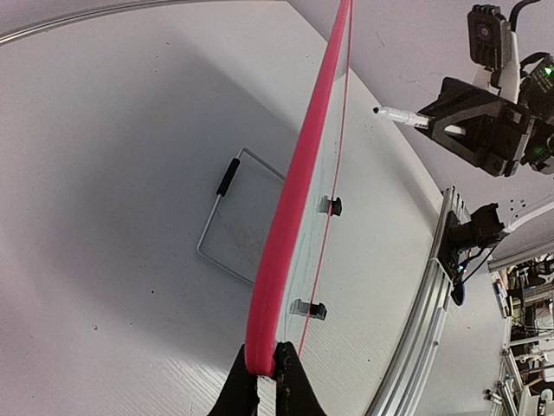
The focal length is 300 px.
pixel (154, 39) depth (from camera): 383 millimeters
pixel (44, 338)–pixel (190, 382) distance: 144 millimeters
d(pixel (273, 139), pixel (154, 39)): 246 millimeters
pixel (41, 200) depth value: 228 millimeters
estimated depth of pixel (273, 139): 429 millimeters
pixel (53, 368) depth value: 180 millimeters
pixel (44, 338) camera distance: 187 millimeters
